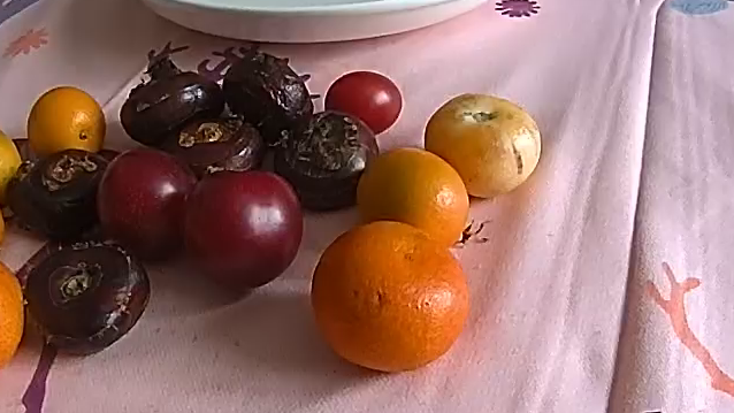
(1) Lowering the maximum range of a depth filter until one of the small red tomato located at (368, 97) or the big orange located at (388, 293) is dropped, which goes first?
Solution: the small red tomato
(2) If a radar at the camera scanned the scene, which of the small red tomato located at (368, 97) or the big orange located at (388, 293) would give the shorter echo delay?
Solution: the big orange
